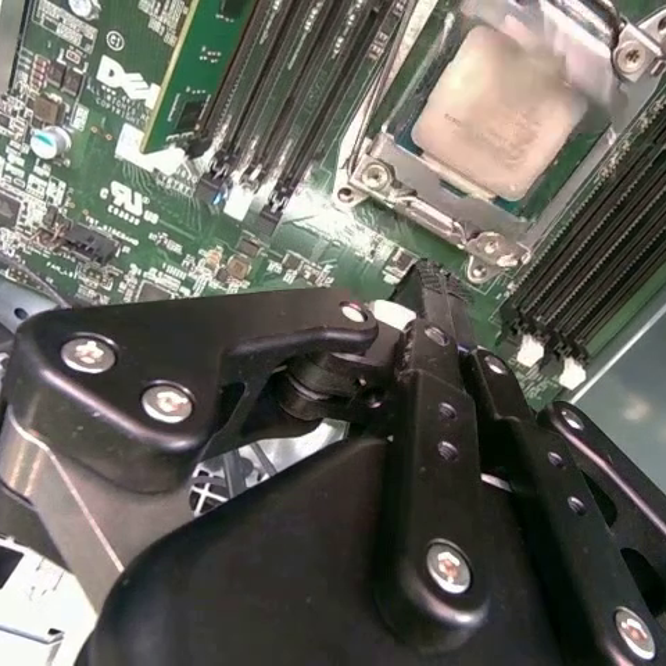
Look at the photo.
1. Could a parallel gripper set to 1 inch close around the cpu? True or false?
False.
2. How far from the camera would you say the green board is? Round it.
7 inches.
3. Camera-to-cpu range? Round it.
7 inches.
